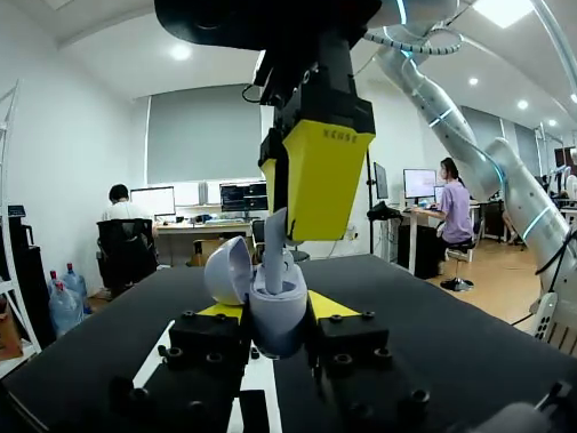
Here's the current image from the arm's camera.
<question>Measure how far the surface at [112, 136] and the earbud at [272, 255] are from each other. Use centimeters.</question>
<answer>316.5 centimeters</answer>
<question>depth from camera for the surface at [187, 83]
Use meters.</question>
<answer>2.538 meters</answer>
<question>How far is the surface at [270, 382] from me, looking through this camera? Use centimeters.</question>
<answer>21.0 centimeters</answer>
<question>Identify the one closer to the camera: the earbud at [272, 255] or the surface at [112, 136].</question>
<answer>the earbud at [272, 255]</answer>
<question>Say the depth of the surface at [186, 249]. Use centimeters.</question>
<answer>279.5 centimeters</answer>
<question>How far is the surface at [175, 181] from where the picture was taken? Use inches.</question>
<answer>109.6 inches</answer>
